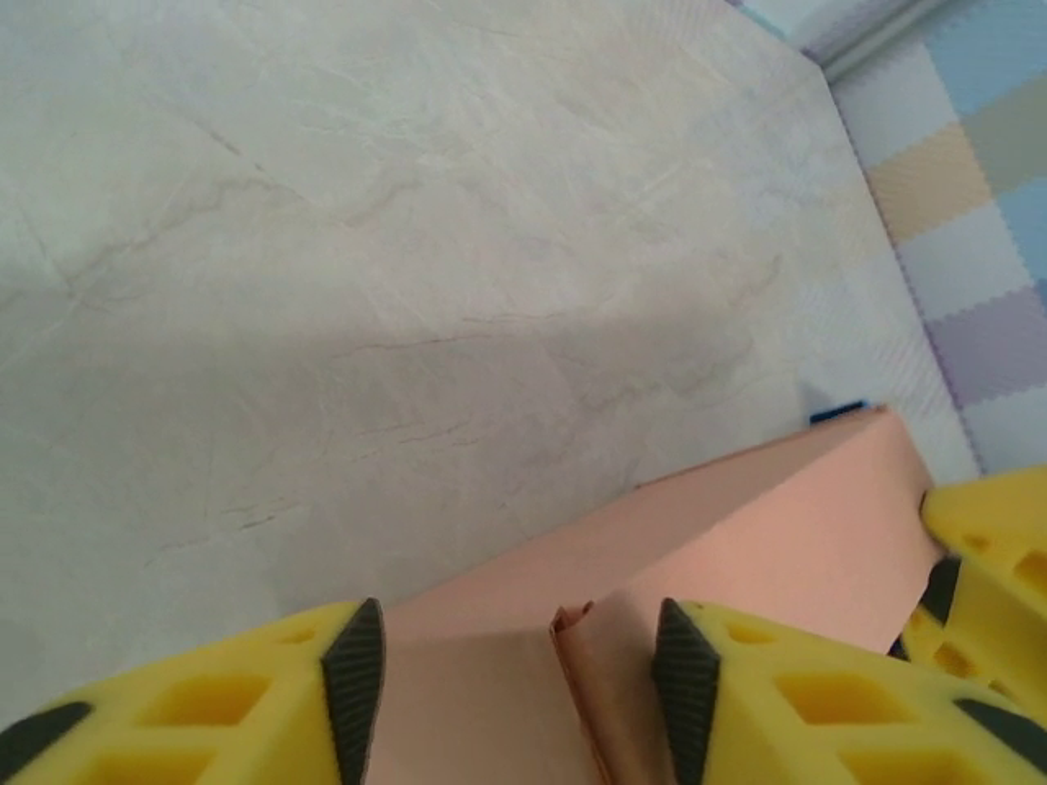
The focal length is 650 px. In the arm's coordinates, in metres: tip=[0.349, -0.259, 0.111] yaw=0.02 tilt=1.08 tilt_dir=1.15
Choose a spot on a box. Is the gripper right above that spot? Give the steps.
Box: at (769, 540)
Where the gripper would land: (519, 637)
Offset right in the image ≈ 0.054 m
Offset up in the image ≈ 0.020 m
Image right, in the arm's axes = (cos(yaw), sin(yaw)) = (cos(0.02), sin(0.02)) = (1.000, 0.020)
Image up, in the arm's axes = (-sin(yaw), cos(yaw)) = (-0.020, 1.000)
Move = offset right × image right + offset up × image up = 0.054 × (1.000, 0.020) + 0.020 × (-0.020, 1.000) = (0.054, 0.021) m
Goal = tip + move = (0.349, -0.259) + (0.054, 0.021) = (0.403, -0.238) m
Length of the move = √(0.054² + 0.021²) = 0.058 m
Lined up (within 0.02 m)? 0.058 ≥ 0.02, so no
